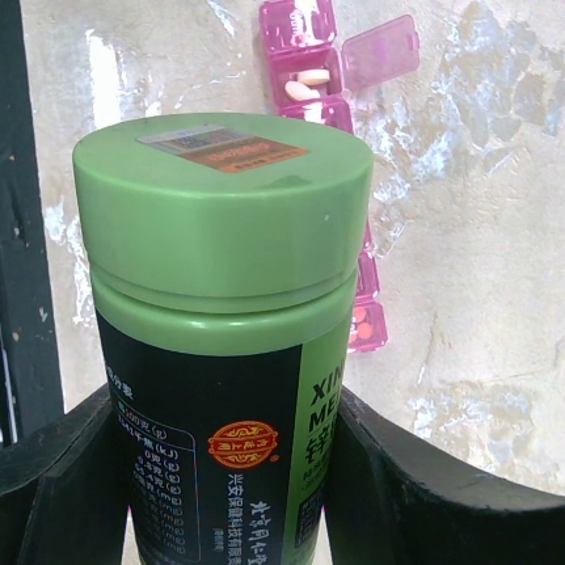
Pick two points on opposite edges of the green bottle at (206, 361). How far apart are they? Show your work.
Physical span ≈ 4.5 cm
Opposite edges: (103, 347), (342, 381)
Span in the image = √((342 - 103)² + (381 - 347)²) = 241 px
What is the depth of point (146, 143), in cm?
8.4
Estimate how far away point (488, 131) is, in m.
0.304
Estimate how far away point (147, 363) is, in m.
0.085
